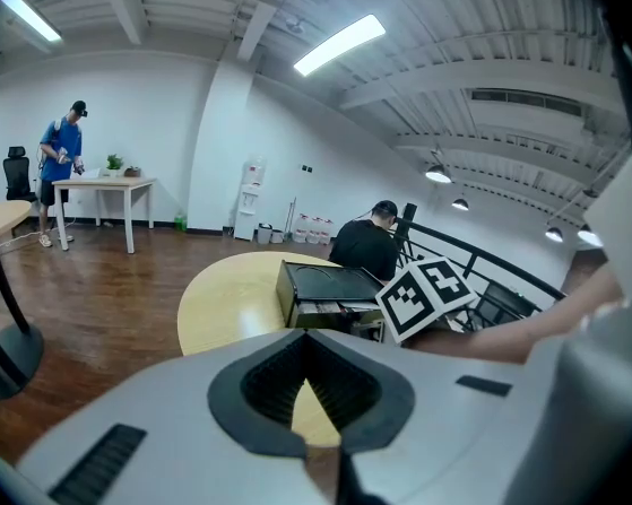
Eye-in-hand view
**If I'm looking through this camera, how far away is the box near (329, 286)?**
0.38 metres

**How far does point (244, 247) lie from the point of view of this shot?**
2.35 metres

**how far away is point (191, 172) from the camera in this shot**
1.90 metres

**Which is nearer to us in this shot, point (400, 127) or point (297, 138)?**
Point (297, 138)

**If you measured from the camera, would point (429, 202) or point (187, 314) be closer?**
Point (187, 314)

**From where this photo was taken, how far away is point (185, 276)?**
1.37 metres

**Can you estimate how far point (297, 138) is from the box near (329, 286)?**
3.08 metres

